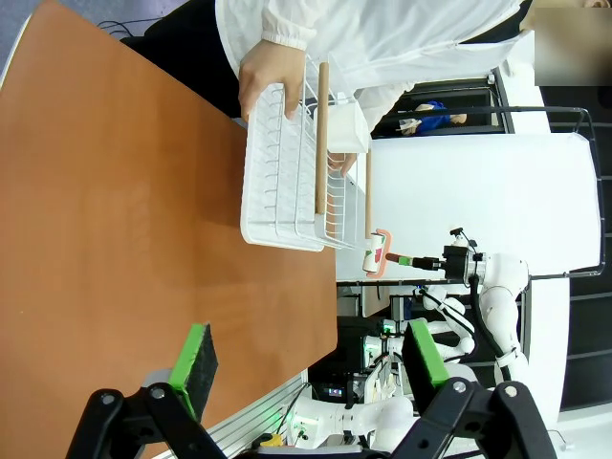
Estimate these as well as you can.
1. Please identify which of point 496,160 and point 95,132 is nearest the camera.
point 95,132
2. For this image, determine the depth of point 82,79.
345 mm
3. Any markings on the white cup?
Yes, the white cup with the pink handle has a red and green design on it.
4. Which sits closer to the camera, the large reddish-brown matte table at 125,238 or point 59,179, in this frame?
point 59,179
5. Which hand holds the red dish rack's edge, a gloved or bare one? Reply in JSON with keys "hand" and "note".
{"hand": "bare", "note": "The dish rack is white, not red."}
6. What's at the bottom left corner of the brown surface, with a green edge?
a black gripper finger
